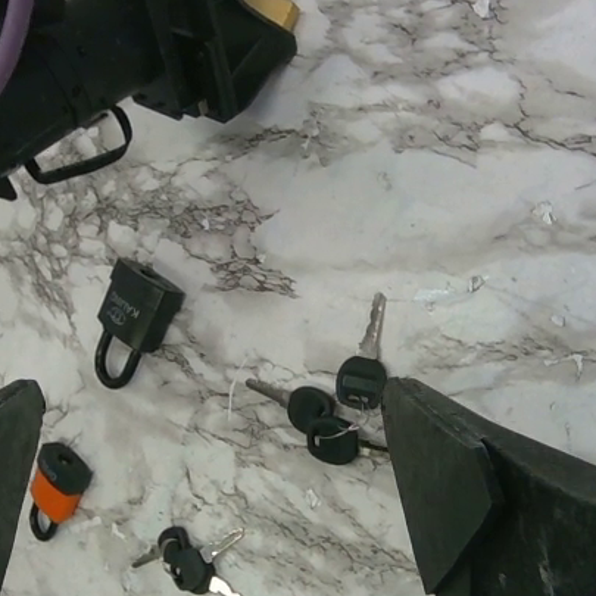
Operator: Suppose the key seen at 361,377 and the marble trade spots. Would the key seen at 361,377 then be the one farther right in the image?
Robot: yes
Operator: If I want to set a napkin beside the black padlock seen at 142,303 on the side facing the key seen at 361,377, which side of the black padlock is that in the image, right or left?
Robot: right
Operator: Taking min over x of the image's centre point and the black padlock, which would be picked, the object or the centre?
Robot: the object
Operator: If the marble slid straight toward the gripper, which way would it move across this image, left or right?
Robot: left
